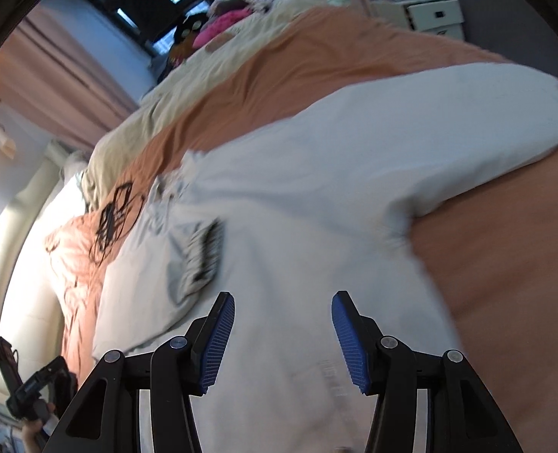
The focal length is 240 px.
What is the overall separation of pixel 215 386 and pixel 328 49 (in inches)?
25.51

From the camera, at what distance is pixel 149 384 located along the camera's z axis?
0.059 m

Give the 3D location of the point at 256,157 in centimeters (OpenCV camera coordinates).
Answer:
(-3.6, -11.1, 37.0)

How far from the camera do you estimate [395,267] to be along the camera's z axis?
155mm

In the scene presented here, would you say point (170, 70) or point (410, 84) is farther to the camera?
point (170, 70)

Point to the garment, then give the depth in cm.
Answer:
(316, 188), 25.4 cm

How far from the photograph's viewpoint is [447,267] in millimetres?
148

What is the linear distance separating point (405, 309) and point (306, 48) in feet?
1.951

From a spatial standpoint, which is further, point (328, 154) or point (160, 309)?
point (160, 309)

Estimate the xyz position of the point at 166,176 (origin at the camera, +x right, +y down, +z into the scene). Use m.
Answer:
(-0.302, -0.138, 0.576)

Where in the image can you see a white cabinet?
[431,13]

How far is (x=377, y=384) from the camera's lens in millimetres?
59

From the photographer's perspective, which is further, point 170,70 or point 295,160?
point 170,70

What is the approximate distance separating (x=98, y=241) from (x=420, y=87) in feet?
3.481

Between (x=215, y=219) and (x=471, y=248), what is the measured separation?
1.031ft

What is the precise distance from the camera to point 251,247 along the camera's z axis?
0.874 feet

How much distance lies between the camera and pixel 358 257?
0.179m

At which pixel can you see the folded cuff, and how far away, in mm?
[206, 253], 294 mm

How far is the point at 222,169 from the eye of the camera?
0.415m

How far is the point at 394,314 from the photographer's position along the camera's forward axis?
0.458 ft
